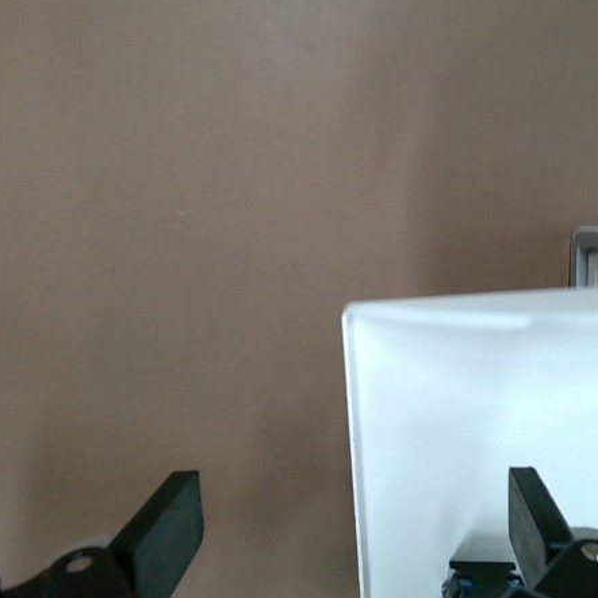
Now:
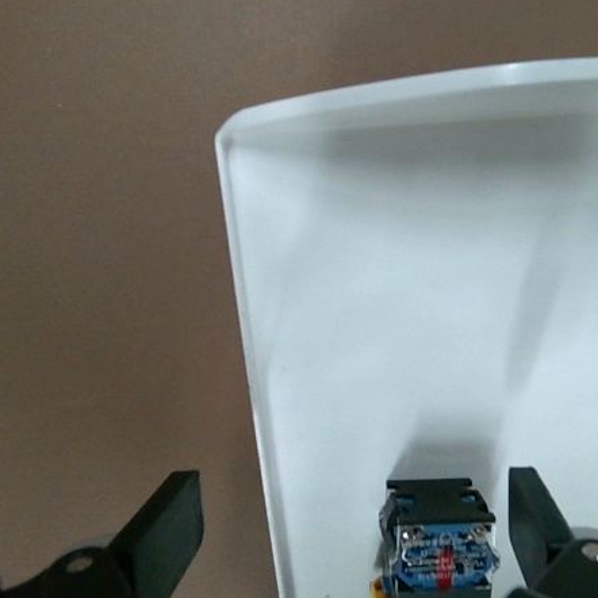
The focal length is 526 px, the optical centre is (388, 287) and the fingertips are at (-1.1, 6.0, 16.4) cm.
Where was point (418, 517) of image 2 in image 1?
out of view
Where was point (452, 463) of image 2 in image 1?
[501, 550]
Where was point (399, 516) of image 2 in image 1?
[461, 595]
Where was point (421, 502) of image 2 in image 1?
[478, 585]
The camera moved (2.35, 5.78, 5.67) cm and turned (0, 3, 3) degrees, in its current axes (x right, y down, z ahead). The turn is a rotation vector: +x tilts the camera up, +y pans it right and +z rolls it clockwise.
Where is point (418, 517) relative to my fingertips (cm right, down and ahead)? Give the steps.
Same point in image 1: out of view, so can't triangulate
Depth ≈ 17.0 cm
Right of the camera = (x - centre x) * depth / focal length = (418 - 388) * 17.0 / 526 = 1.0 cm
Down from the camera = (y - centre y) * depth / focal length = (517 - 287) * 17.0 / 526 = 7.4 cm
Offset = (right, down, depth) - fingertips = (1.0, 7.4, 17.0) - (-1.1, 6.0, 16.4) = (2.1, 1.4, 0.6) cm
If I closed now, would that point be between the fingertips? maybe
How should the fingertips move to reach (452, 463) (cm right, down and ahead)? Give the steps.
Same point in image 1: (501, 550)
Lens distortion: small
Without the rotation = (501, 550) rotated by (0, -3, -3) degrees = (486, 542)
Disparity in y = 542 - 463 = 79 px
Pixels from centre = 542 - 287 = 255 px
Depth = (focal length * move down - pixels from centre * move ahead) / disparity = (526 * 5.78 - 255 * 5.67) / 79 = (3040.28 - 1445.85) / 79 = 1594.43 / 79 = 20.2 cm
Right of the camera = (x - centre x) * depth / focal length = (452 - 388) * 20.2 / 526 = 2.5 cm
Down from the camera = (y - centre y) * depth / focal length = (463 - 287) * 20.2 / 526 = 6.8 cm
Offset = (right, down, depth) - fingertips = (2.5, 6.8, 20.2) - (-1.1, 6.0, 16.4) = (3.6, 0.8, 3.8) cm
If I closed now, would that point be between the fingertips? no
